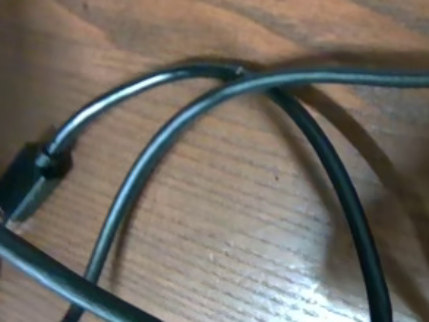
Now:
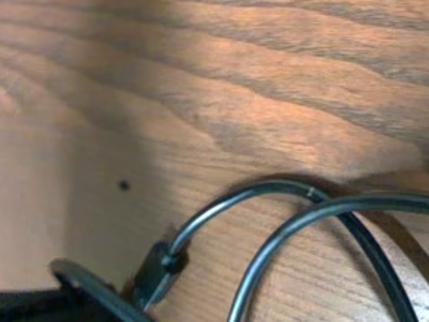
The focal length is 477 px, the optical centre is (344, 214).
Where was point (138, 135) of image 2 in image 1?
[1, 19]
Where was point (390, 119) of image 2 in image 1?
[313, 32]
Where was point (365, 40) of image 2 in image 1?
out of view
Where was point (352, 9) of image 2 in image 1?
out of view
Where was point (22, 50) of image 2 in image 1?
out of view
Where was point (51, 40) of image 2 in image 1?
out of view
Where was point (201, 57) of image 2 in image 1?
out of view
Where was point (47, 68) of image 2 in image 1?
out of view
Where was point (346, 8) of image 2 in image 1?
out of view
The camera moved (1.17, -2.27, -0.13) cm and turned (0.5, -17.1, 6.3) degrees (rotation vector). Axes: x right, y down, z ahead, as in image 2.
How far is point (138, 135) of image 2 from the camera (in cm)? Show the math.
Match in image 1: (1, 19)
Lens distortion: too large to triangulate
Depth by eye ≈ 19.1 cm
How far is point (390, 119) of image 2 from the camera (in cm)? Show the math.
Match in image 1: (313, 32)
Lens distortion: small
With the camera's turn undone = (313, 32) rotated by (-0.5, 17.1, -6.3) degrees = (437, 30)
Disparity in y = 30 - 119 = -89 px
Pixels from centre = 30 - 214 = -184 px
Depth = (focal length · move down - pixels from centre · move ahead) / disparity = (477 · (-2.27) - (-184) · (-0.13)) / (-89) = (-1082.79 - 23.92) / (-89) = -1106.71 / (-89) = 12.4 cm
